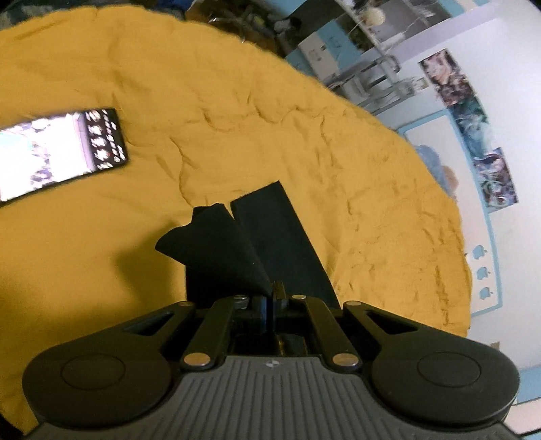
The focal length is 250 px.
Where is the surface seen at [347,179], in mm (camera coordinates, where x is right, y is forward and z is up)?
(180, 560, 107)

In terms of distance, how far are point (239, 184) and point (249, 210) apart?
0.130 feet

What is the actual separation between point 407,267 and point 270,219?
0.648 meters

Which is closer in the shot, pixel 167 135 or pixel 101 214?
pixel 101 214

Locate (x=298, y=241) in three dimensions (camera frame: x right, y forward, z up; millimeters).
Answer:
(45, 397, -24)

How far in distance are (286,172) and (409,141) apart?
1639mm

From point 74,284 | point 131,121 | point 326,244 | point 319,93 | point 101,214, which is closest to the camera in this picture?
point 74,284

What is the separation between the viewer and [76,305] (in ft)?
0.539

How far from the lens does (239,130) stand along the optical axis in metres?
0.375

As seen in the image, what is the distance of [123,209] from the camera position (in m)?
0.224

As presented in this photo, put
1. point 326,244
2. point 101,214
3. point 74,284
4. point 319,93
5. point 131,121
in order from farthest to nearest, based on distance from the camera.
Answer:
point 319,93, point 326,244, point 131,121, point 101,214, point 74,284

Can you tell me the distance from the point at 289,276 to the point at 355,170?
370 millimetres

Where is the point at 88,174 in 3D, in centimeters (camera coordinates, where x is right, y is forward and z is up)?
(-17.6, 19.9, 5.0)

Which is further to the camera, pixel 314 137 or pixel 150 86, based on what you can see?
pixel 314 137

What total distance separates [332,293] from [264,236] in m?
0.164

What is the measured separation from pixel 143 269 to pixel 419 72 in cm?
214.1

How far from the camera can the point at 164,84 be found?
281 millimetres

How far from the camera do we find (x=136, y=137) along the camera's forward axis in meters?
0.252

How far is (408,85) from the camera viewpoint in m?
1.378

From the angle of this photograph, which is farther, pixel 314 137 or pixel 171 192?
pixel 314 137

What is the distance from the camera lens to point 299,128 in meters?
0.485

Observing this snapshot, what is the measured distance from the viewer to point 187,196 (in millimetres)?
287

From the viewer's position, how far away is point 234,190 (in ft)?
1.126
